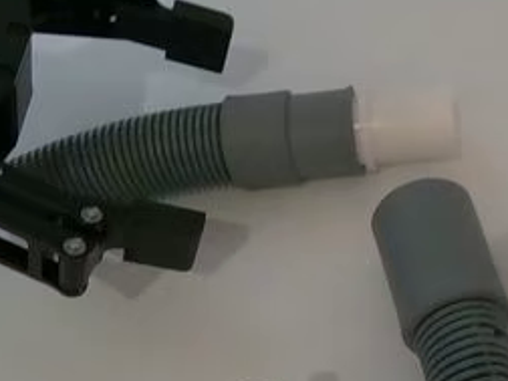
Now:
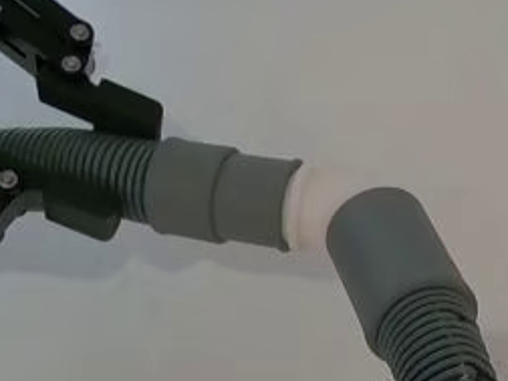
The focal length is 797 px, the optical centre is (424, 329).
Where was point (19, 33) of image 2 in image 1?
moved
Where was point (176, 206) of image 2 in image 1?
moved
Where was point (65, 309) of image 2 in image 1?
hidden
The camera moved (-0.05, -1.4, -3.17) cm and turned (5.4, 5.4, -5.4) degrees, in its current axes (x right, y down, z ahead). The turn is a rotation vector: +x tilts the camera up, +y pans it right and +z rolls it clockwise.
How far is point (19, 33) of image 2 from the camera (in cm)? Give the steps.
Match in image 1: it moved, so can't triangulate
Depth: about 20.4 cm
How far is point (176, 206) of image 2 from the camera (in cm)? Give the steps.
Match in image 1: it moved, so can't triangulate
Depth: about 19.8 cm
